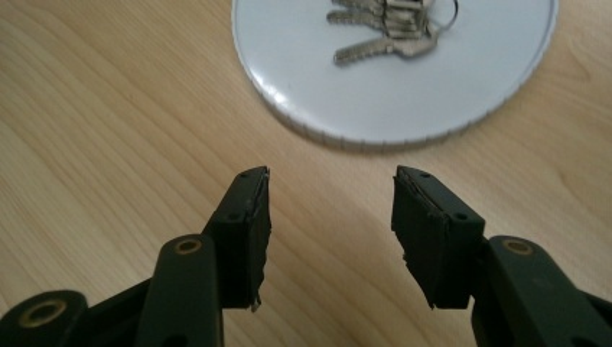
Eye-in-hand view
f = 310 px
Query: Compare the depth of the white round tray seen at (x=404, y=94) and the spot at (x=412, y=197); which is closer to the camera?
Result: the spot at (x=412, y=197)
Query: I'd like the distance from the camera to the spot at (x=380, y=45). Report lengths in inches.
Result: approx. 6.4 in
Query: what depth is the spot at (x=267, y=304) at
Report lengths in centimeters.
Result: approx. 15.6 cm
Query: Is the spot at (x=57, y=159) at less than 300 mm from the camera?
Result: yes
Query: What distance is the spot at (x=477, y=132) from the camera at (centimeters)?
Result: approx. 15.7 cm
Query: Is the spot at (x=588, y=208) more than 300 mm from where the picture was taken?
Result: no
